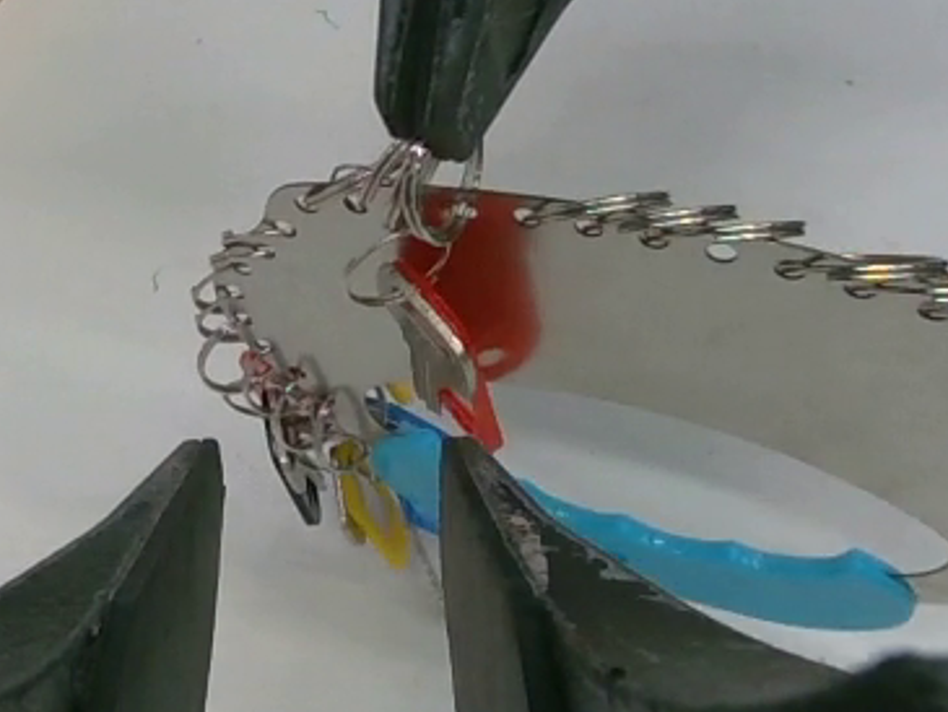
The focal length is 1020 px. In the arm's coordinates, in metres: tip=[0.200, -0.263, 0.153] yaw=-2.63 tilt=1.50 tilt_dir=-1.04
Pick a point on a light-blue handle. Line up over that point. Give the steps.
Light-blue handle: at (814, 591)
Going straight down, the gripper lands at: (502, 706)
Error right in the image ≈ 0.074 m
Error up in the image ≈ 0.005 m
Image right, in the arm's axes = (cos(yaw), sin(yaw)) = (cos(-2.63), sin(-2.63)) = (-0.872, -0.490)
Image up, in the arm's axes = (-sin(yaw), cos(yaw)) = (0.490, -0.872)
Move = error right × image right + error up × image up = 0.074 × (-0.872, -0.490) + 0.005 × (0.490, -0.872) = (-0.062, -0.041) m
Target = tip + move = (0.200, -0.263) + (-0.062, -0.041) = (0.138, -0.304) m
Length of the move = √((-0.062)² + (-0.041)²) = 0.074 m
Lined up before moving (within 0.02 m)? 0.074 ≥ 0.02, so no
